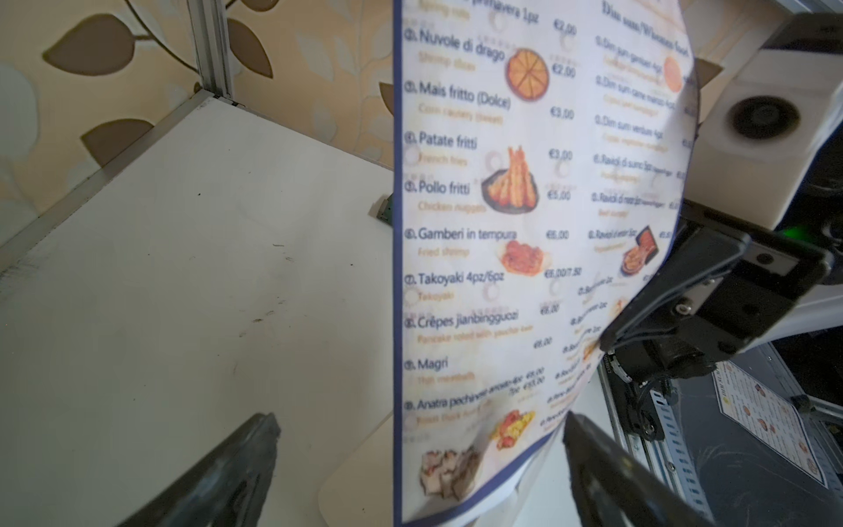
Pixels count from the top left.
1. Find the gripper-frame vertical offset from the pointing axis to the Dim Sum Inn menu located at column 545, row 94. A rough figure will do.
Up by 91 mm.
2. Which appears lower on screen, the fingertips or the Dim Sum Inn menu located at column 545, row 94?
The fingertips.
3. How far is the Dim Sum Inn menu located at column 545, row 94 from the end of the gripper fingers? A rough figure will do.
106 mm.
